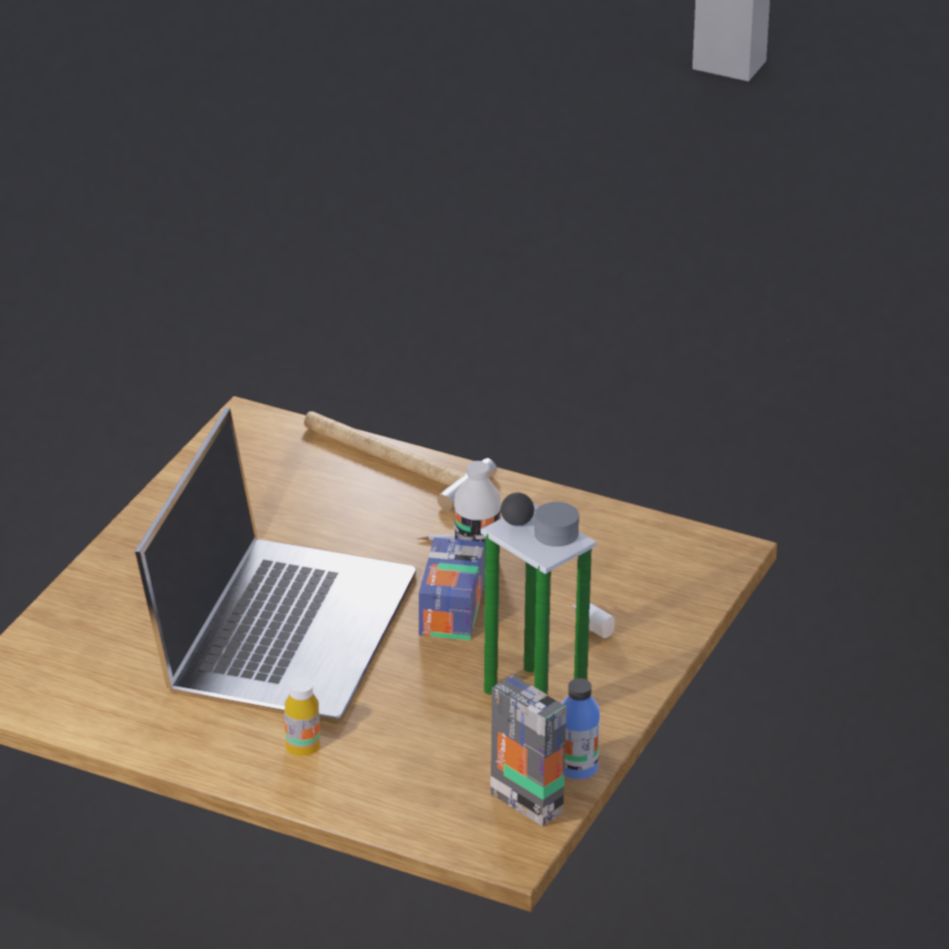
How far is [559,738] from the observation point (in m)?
4.451

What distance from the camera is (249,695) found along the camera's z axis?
4.705 metres

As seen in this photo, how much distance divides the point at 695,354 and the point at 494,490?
1930 mm

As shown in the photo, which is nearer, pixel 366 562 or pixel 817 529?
pixel 366 562

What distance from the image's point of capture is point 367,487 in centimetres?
512.8

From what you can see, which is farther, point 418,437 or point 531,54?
point 531,54

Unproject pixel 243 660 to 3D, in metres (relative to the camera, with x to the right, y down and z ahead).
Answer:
(-0.308, 0.247, 4.768)

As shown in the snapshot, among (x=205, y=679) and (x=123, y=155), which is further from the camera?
(x=123, y=155)

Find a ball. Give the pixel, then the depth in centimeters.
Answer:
(517,509), 457.0 centimeters

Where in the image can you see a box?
(528, 750)

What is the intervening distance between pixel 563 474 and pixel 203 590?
5.615 ft

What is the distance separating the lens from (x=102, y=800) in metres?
5.665

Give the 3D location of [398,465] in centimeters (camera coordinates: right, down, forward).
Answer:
(-11.0, -1.3, 516.8)

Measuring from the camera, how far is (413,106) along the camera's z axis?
7578mm

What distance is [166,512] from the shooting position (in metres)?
4.685

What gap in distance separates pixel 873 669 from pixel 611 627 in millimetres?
1236

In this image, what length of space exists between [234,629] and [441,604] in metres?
0.282

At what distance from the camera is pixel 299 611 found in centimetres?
485.7

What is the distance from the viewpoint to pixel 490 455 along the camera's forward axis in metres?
6.486
